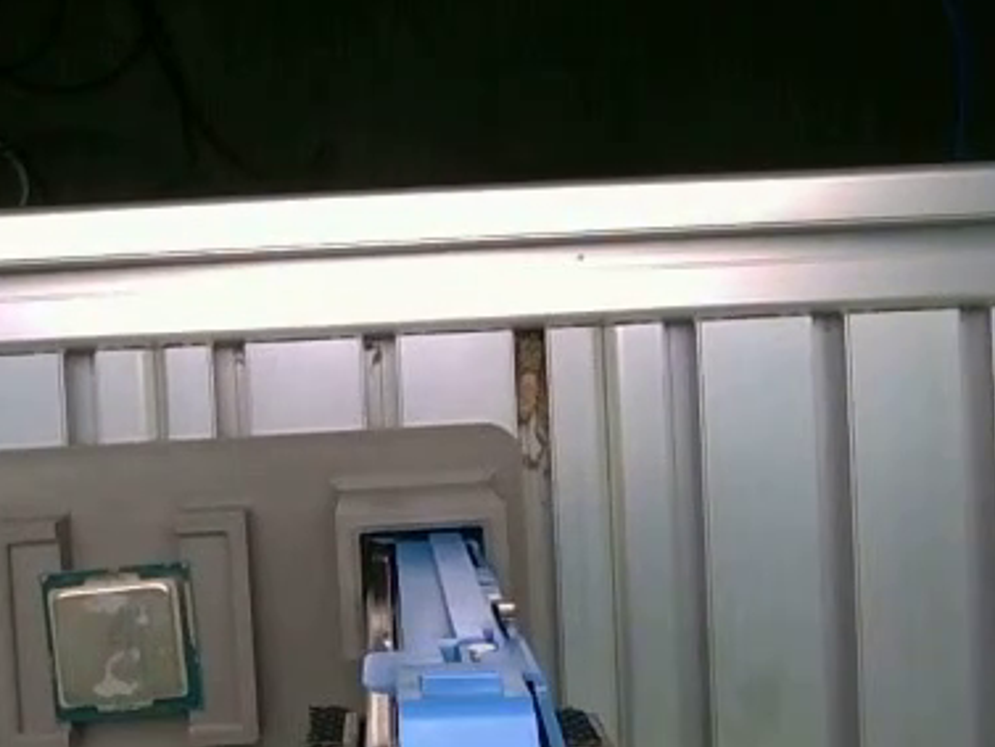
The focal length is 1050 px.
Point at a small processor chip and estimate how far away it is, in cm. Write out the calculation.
Location: (120, 629)
Edge pixels: (114, 575), (130, 714)
Span in pixels = √((130 - 114)² + (714 - 575)²) = 140 px
Physical span ≈ 3.5 cm
Depth = focal length × physical span / span in pixels = 1050 × 3.5 / 140 = 26.2 cm
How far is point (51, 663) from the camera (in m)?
0.260
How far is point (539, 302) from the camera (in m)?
0.277
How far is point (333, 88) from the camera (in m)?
1.094
